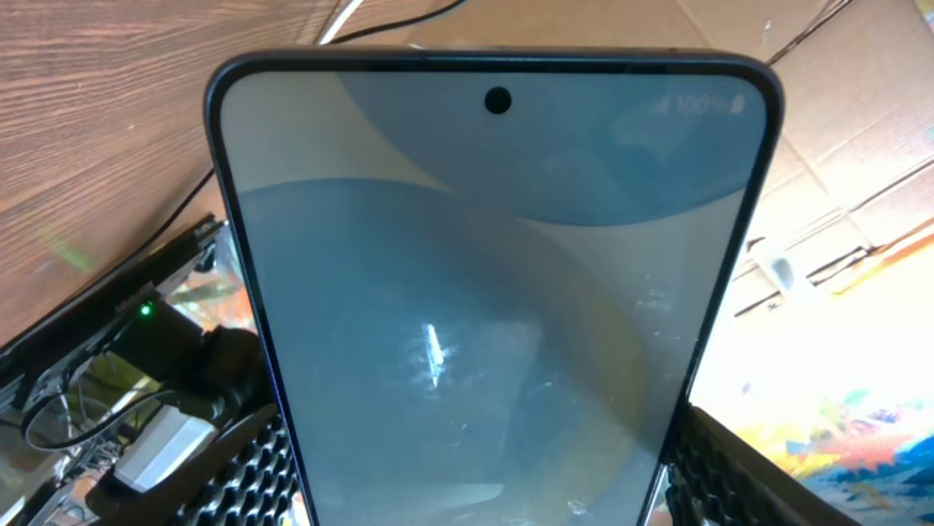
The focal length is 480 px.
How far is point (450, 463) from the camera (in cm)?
8.9
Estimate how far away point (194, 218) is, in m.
0.507
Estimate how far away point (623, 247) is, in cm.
7.1
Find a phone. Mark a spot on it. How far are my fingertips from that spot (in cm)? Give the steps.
Where the fingertips would meet: pixel (463, 431), depth ≈ 9.5 cm
Phone: pixel (491, 199), depth ≈ 6.7 cm
Forward = object depth − fingertip depth = 6.7 − 9.5 = -2.8 cm
Right of the fingertips ≈ 0.4 cm
Down from the fingertips ≈ -4.3 cm
Distance = √(forward² + right² + down²) = √((-2.8)² + 0.4² + (-4.3)²) = 5.1 cm
